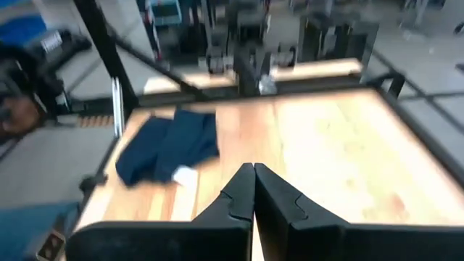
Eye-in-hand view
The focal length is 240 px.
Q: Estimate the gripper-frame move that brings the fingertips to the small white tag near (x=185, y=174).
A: 11.4 cm to the left, 20.7 cm down and 34.5 cm forward
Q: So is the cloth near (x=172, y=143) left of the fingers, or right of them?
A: Left
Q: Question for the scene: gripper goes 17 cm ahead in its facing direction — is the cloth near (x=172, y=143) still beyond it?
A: Yes
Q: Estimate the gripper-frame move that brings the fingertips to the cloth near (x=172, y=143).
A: 14.9 cm to the left, 15.6 cm down and 39.3 cm forward
